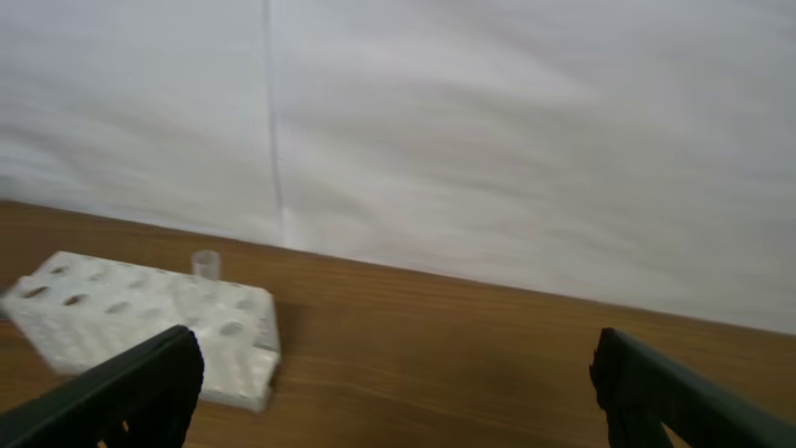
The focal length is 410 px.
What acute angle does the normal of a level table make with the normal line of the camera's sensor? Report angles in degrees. 52 deg
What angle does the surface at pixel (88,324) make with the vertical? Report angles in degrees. 1 deg
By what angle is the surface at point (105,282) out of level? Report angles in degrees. 4 deg
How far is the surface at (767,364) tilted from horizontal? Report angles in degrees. 0 deg
